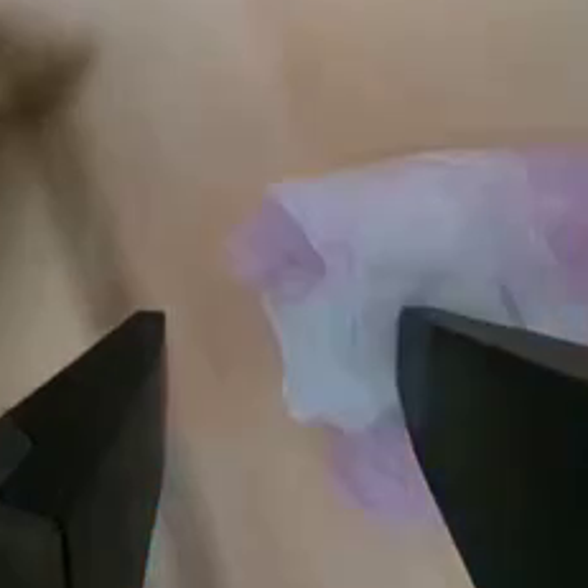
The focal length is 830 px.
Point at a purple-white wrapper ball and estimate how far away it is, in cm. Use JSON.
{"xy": [456, 286], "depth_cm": 12.2}
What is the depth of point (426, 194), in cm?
12.4
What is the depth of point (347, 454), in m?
0.14
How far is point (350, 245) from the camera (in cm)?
12.4
